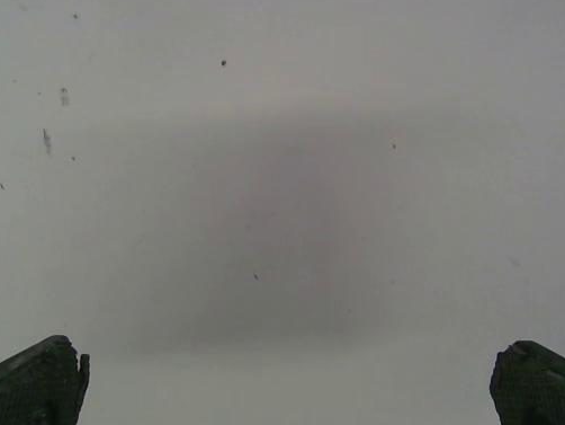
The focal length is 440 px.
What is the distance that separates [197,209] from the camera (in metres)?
0.191

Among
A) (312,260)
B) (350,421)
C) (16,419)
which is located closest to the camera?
(16,419)

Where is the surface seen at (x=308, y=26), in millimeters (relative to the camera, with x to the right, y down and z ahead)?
(14, -101, 237)

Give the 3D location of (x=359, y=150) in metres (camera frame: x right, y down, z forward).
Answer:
(0.037, -0.030, 0.213)

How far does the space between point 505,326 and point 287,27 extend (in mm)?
182

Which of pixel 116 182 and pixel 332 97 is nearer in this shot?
pixel 116 182

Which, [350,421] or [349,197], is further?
[349,197]

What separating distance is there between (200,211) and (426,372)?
0.115 metres

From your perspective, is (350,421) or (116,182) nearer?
(350,421)

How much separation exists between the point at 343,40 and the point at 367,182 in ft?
0.278

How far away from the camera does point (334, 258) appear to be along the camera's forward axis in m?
0.191

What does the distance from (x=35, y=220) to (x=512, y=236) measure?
0.212 metres

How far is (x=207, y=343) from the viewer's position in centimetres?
17.1

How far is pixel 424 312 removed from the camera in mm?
187

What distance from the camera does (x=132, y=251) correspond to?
0.181 meters

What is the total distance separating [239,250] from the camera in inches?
7.35

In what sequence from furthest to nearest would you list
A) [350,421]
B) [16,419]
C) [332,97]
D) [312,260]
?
[332,97], [312,260], [350,421], [16,419]

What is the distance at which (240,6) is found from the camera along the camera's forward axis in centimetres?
23.6

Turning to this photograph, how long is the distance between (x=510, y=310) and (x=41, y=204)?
20.7 cm

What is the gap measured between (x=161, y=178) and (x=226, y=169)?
0.095ft

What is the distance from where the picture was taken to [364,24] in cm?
24.3

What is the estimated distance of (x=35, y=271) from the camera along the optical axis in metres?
0.173

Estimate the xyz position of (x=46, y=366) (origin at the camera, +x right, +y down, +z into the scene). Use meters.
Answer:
(-0.044, 0.029, 0.081)
